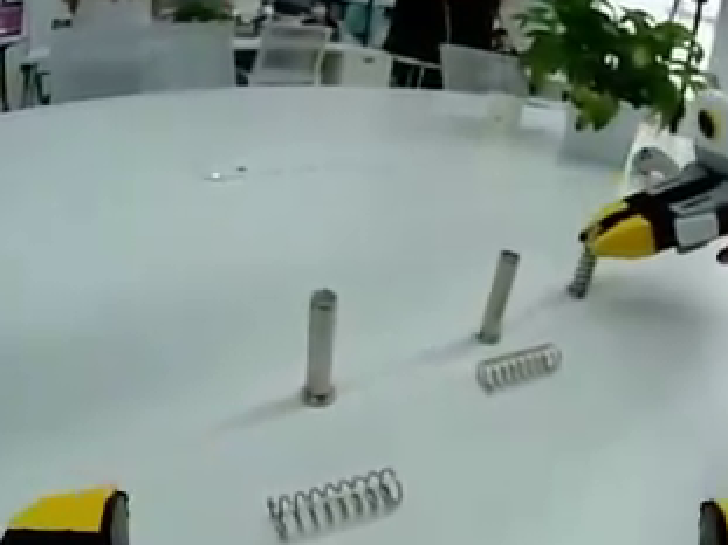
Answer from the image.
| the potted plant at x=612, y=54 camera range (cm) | 72.8 |
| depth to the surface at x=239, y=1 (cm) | 361.7 |
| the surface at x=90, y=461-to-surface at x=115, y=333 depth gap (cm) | 8.0 |
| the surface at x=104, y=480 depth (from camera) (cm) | 17.4 |
